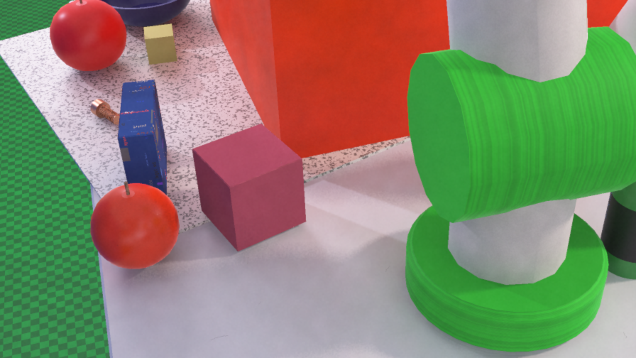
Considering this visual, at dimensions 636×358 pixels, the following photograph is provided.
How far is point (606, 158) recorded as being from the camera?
44.6 cm

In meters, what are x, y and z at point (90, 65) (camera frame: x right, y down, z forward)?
(-0.225, -0.112, 0.799)

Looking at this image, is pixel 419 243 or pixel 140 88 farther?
pixel 140 88

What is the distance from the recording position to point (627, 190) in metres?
0.524

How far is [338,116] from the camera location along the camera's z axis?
671 mm

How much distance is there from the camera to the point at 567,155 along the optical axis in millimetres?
439

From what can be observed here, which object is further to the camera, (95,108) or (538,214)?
(95,108)

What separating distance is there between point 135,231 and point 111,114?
0.219 metres

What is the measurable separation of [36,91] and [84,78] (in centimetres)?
4.8

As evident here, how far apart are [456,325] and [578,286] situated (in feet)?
0.261

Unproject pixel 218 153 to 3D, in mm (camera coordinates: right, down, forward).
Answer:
(-73, -19, 590)

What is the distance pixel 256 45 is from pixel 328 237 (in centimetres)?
18.5

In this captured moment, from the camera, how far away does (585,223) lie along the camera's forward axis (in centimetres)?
55.2

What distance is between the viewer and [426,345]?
0.515 meters

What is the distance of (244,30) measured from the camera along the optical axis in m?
0.725

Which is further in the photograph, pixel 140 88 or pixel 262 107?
pixel 262 107

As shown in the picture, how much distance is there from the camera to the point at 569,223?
1.646ft
